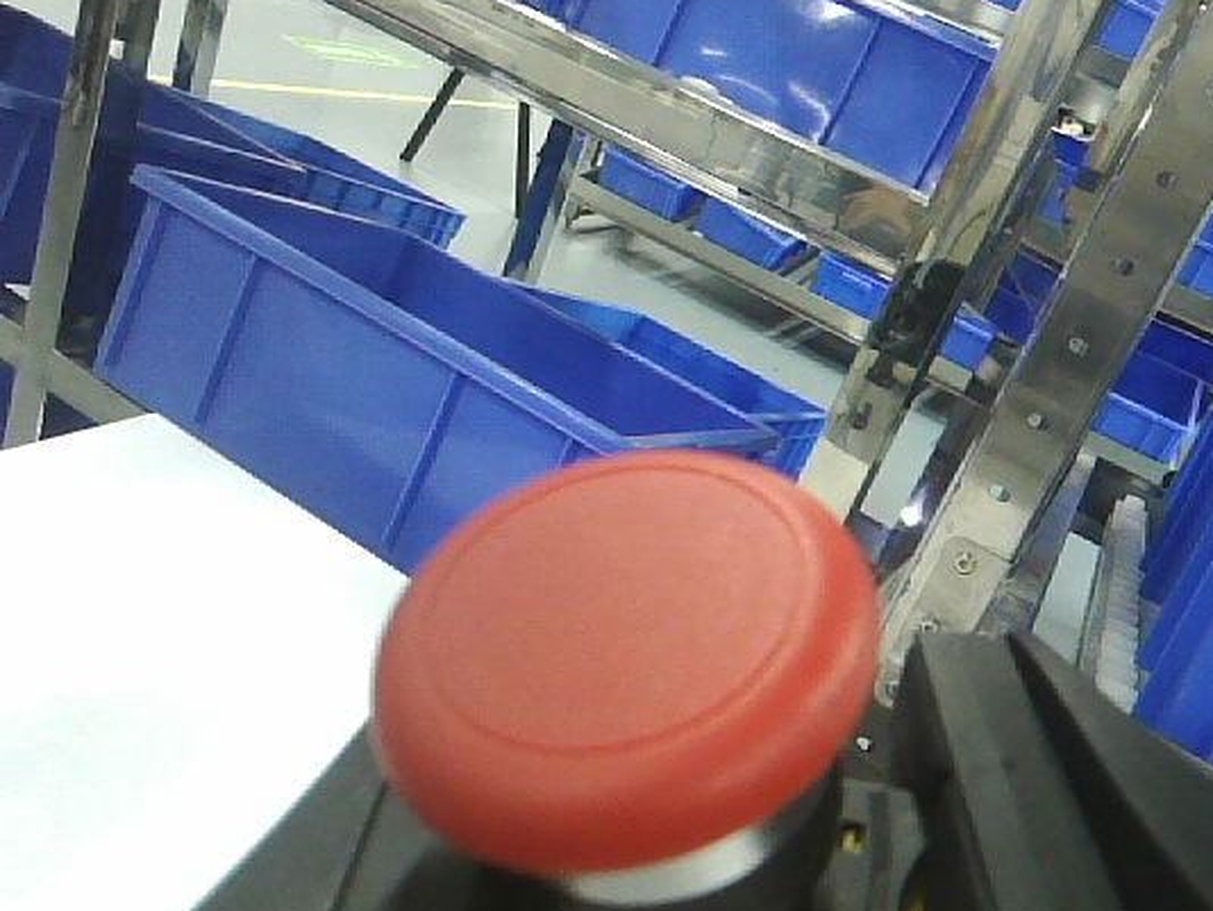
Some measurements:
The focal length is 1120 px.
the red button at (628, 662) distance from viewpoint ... 7.7 centimeters.
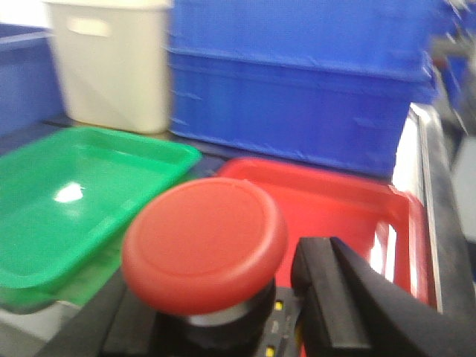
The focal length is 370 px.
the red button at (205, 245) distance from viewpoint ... 7.8 centimeters.
